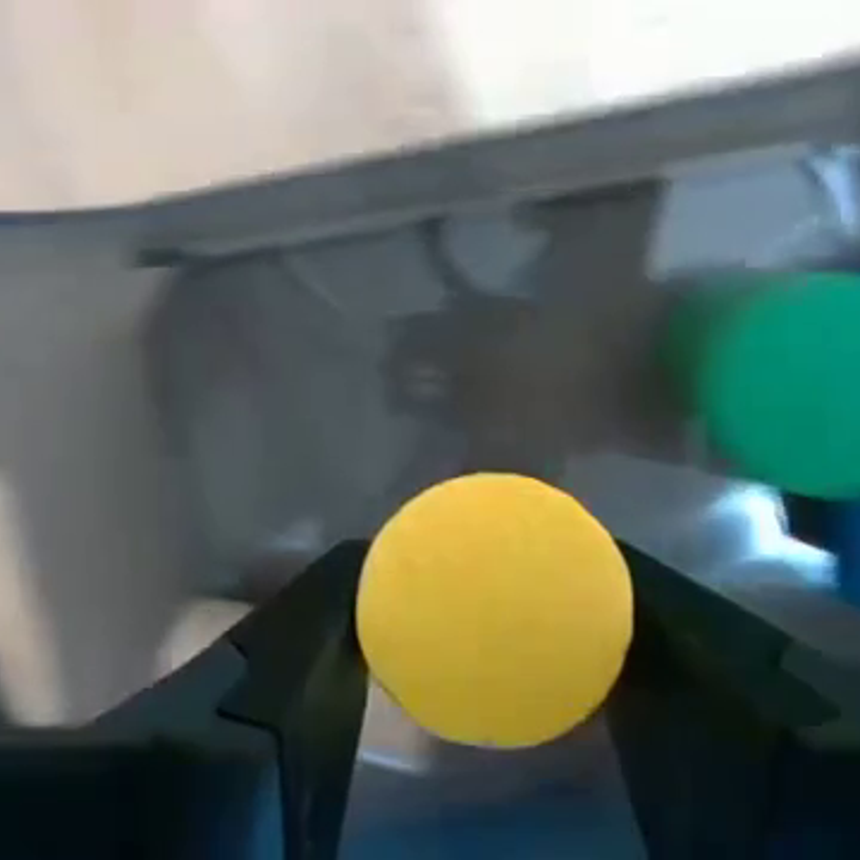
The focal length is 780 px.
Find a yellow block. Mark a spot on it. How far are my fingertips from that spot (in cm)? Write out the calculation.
Where the fingertips would meet: at (478, 568), depth ~ 10.9 cm
Yellow block: at (493, 610), depth ~ 7.8 cm
Ahead = object depth - fingertip depth = 7.8 - 10.9 = -3.1 cm
Right of the fingertips ~ -0.1 cm
Down from the fingertips ~ -0.1 cm
Distance = sqrt(ahead**2 + right**2 + down**2) = sqrt((-3.1)**2 + (-0.1)**2 + (-0.1)**2) = 3.1 cm
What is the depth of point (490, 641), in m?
0.078
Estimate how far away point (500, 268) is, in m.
0.169
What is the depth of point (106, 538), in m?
0.212
